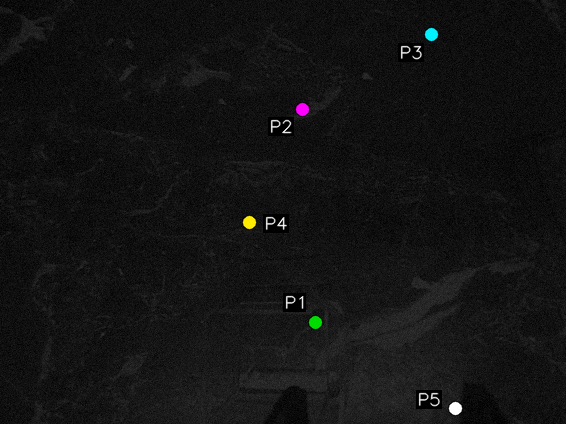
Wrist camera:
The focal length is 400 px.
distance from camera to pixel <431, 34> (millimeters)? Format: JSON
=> {"value_mm": 186}
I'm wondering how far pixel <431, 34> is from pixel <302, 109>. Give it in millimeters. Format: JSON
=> {"value_mm": 75}
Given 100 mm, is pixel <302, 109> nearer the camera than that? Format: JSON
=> {"value": false}
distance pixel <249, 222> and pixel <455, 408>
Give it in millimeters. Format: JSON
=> {"value_mm": 134}
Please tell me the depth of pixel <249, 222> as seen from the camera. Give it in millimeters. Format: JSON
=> {"value_mm": 215}
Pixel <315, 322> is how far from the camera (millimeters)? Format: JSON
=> {"value_mm": 209}
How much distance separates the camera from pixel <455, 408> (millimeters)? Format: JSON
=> {"value_mm": 192}
